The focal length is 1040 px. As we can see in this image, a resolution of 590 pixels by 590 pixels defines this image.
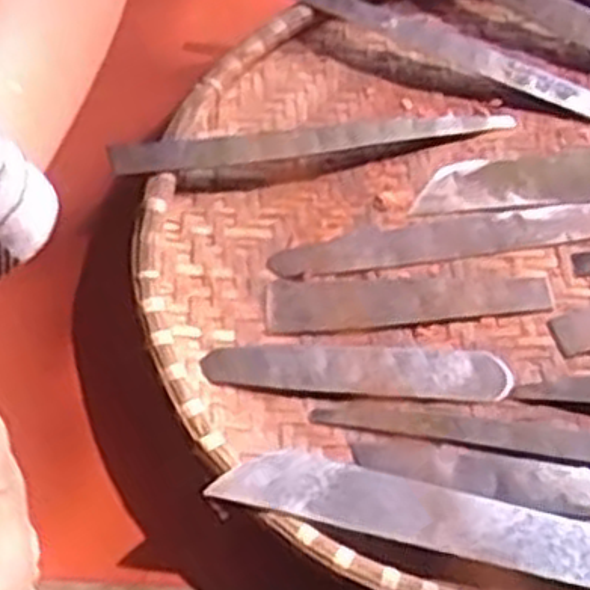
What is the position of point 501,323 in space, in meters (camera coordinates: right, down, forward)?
(0.092, 0.013, 0.460)

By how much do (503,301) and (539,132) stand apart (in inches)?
3.86

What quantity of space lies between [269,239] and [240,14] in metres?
0.128

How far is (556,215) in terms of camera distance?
484 millimetres

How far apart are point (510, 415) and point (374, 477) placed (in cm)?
7.2

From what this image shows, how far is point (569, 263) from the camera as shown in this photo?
474mm

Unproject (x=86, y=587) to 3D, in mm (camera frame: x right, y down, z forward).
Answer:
(-81, 115, 416)

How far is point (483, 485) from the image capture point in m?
0.424

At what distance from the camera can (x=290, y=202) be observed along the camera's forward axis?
0.494 metres

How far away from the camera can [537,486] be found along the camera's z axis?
425mm

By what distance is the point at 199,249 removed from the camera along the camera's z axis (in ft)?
1.562

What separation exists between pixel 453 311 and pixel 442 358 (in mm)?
24

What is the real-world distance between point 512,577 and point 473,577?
0.60 inches

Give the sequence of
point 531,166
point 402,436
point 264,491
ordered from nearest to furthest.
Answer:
point 264,491 < point 402,436 < point 531,166

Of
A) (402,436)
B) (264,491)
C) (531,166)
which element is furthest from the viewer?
(531,166)

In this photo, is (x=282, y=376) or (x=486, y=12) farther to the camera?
(x=486, y=12)

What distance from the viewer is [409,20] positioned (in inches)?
20.79

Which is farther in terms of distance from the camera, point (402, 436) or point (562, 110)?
point (562, 110)

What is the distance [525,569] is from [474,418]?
7.1cm

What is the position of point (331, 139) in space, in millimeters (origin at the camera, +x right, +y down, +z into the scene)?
(17, -74, 491)

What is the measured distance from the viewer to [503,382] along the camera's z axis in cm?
44.7

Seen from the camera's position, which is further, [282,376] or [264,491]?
[282,376]

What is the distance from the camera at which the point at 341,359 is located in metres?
0.449
